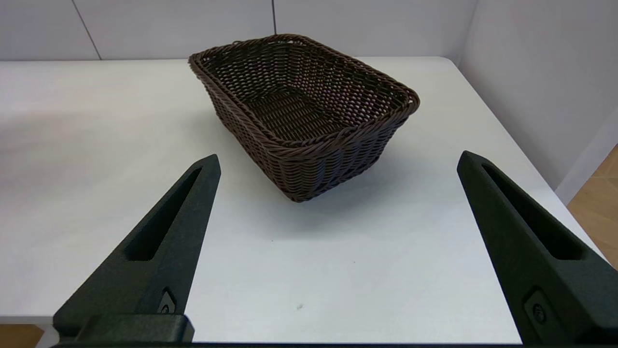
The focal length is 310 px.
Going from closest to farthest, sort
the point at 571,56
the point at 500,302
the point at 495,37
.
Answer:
the point at 500,302, the point at 571,56, the point at 495,37

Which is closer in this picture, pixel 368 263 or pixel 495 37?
pixel 368 263

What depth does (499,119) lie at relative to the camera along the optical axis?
1.757 ft

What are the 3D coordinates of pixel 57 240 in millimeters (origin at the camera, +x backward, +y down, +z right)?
(-337, 70, -275)

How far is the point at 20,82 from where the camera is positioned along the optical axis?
2.180 feet

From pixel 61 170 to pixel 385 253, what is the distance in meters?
0.445

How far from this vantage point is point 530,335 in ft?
0.267

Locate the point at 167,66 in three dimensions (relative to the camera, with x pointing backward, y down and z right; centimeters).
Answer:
(-70.8, -24.8, -32.5)

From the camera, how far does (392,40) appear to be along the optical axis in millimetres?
686

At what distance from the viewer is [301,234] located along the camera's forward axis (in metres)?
0.335

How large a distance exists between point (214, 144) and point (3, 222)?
0.258m

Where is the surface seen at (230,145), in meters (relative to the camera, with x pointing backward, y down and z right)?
(-0.464, -0.045, -0.119)

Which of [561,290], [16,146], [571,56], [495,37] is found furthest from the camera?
[495,37]

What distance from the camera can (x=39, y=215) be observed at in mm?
367

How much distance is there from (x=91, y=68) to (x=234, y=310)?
0.724 meters

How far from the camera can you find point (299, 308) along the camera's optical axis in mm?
273

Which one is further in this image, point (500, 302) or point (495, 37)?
point (495, 37)

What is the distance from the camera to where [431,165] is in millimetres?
416

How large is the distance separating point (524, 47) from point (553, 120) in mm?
139

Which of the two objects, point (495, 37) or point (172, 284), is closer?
point (172, 284)

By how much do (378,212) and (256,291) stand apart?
0.521ft

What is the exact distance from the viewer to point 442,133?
47.4 cm

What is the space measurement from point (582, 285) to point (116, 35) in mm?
877
